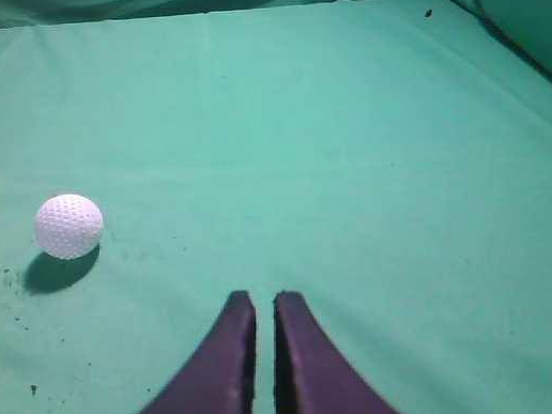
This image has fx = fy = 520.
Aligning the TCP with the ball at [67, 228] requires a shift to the left.
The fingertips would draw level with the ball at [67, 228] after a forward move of 6.6 in.
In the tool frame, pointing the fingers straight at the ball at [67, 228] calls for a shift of 4.2 in to the left and 3.1 in down.
